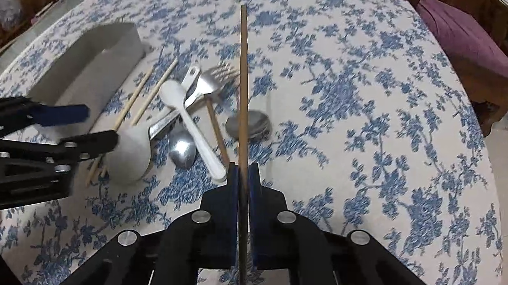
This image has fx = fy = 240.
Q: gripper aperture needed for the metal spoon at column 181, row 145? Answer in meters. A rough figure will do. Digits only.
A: 0.03
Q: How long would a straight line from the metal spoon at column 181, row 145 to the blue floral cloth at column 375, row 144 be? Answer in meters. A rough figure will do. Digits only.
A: 0.20
